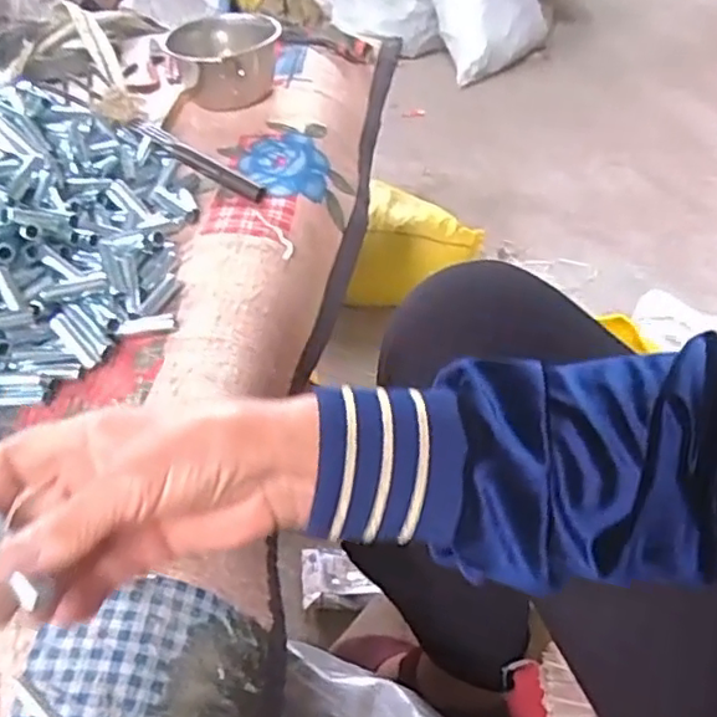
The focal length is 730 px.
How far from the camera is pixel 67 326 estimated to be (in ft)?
1.59

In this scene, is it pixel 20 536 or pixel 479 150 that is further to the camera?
pixel 479 150

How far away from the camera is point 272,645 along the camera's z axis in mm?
400

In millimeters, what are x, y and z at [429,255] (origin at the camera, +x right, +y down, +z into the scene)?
(125, -182, 1289)

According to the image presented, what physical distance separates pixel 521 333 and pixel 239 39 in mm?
515

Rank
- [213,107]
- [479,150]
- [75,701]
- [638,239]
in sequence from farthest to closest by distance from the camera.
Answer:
[479,150]
[638,239]
[213,107]
[75,701]

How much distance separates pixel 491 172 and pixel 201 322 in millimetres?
1355

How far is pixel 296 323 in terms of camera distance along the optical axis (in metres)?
0.56

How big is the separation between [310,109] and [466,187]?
0.97m

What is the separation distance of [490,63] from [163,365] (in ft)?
6.20

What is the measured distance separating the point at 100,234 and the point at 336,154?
0.933ft

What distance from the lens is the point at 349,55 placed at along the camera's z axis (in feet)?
2.95

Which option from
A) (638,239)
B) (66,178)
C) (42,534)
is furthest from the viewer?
(638,239)

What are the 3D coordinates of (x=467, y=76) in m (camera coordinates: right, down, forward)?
(0.314, -0.811, 2.109)

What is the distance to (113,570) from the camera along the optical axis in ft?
1.04

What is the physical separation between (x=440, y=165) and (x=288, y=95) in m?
1.06

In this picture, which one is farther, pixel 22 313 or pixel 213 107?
pixel 213 107

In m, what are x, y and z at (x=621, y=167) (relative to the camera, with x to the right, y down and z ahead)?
(0.625, -0.455, 1.750)

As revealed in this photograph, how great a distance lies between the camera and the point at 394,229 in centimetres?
131.4

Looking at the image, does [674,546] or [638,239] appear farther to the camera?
[638,239]

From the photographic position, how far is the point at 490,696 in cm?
63.8

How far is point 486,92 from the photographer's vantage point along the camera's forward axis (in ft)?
6.82

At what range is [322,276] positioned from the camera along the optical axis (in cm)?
62.4
